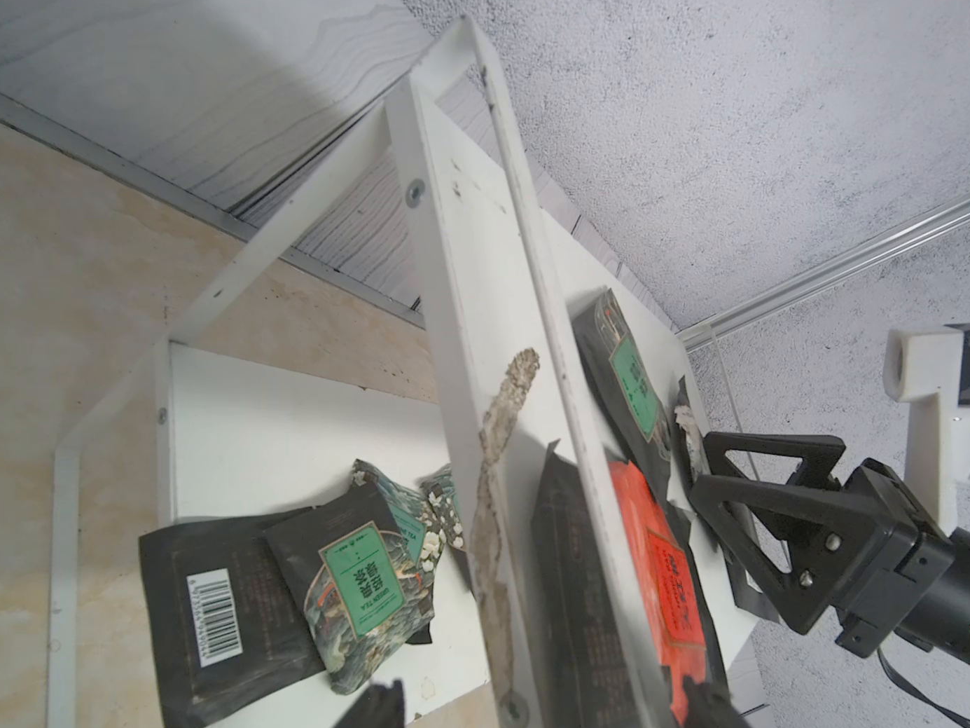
[request] remaining TCP advance to the green label at pixel (356, 558)?
a) 6.8 centimetres
b) 13.6 centimetres
[reply] b)
[request] By how much, and which way, is the green label at pixel (356, 558) off to the side of the gripper?
a) 9.1 centimetres right
b) 9.1 centimetres left
[reply] b)
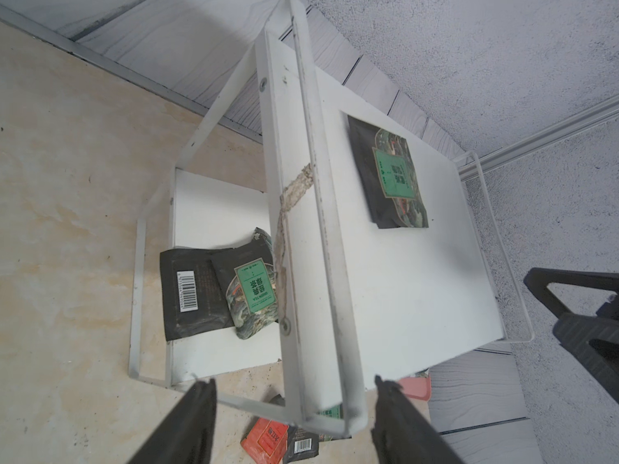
[request] remaining TCP advance to the green label at pixel (253, 274)?
a) 12.1 centimetres
b) 18.8 centimetres
[reply] b)
[request] By how much, and which way, is the green label at pixel (253, 274) off to the side of the gripper?
a) 3.6 centimetres left
b) 3.6 centimetres right
[reply] a)
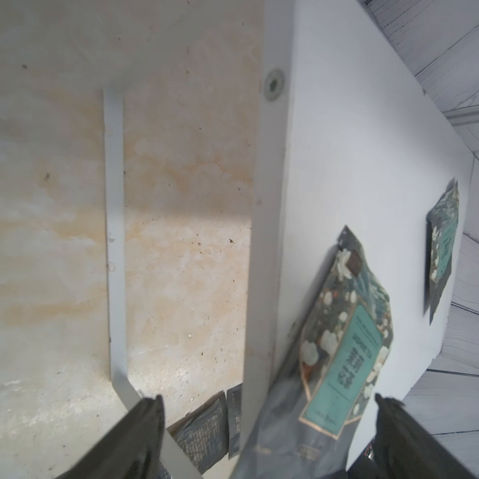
[request] remaining TCP advance to the green label at pixel (363, 348)?
a) 1.9 centimetres
b) 3.7 centimetres
c) 7.0 centimetres
d) 13.5 centimetres
[reply] a)
[request] By how much, and which way, is the green label at pixel (363, 348) off to the side of the gripper?
a) 4.2 centimetres left
b) 4.2 centimetres right
[reply] b)
